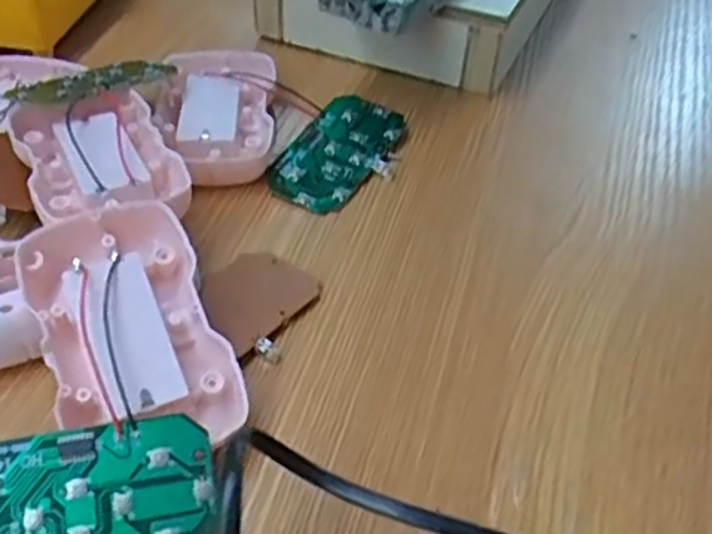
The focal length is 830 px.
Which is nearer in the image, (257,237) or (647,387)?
(647,387)

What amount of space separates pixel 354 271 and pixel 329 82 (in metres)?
0.155

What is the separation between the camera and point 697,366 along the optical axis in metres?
0.293

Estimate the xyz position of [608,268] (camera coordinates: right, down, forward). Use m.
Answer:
(0.100, 0.001, 0.330)

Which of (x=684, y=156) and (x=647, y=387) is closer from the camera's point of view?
(x=647, y=387)

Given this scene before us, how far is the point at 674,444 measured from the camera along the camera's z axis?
26.5 centimetres

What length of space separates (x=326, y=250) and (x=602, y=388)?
11.5cm

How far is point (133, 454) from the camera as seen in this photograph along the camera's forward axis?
23.4 cm

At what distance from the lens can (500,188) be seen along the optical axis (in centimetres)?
37.0

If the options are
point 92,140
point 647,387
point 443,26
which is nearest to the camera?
point 647,387

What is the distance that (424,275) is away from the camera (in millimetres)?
323

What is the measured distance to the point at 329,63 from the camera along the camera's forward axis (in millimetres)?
433

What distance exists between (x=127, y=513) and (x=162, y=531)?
11mm

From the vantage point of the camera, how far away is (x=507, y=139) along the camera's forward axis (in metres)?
0.396

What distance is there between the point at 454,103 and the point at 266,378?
0.196 metres

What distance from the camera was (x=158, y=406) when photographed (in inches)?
9.73

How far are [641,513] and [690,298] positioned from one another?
0.336ft

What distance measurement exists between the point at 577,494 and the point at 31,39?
1.086ft

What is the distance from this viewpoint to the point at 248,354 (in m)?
0.286

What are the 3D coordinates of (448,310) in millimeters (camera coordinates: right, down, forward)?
(34, 16, 311)

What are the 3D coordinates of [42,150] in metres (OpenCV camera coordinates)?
(-0.126, -0.046, 0.326)

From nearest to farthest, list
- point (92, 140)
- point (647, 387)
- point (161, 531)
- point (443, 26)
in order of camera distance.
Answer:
point (161, 531), point (647, 387), point (92, 140), point (443, 26)

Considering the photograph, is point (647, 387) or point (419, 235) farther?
point (419, 235)
